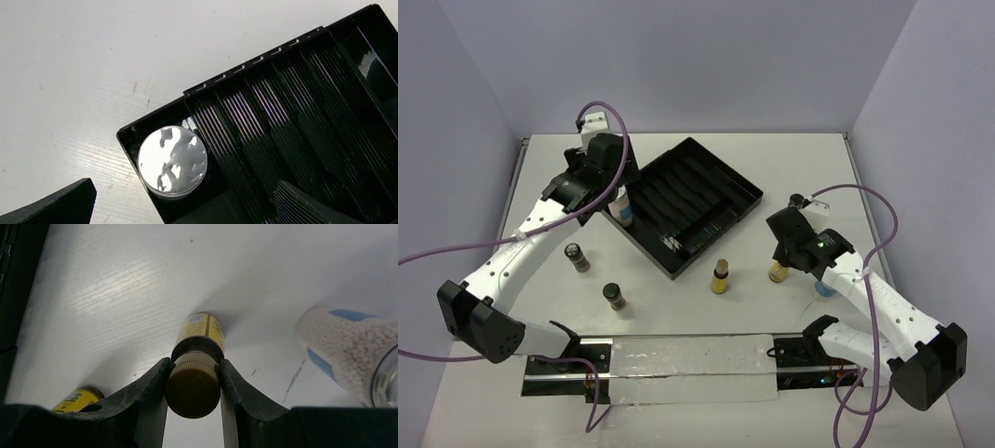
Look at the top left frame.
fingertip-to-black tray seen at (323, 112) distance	34.3 centimeters
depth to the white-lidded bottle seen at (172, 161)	26.6 centimeters
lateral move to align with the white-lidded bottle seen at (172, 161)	left 1.4 centimeters
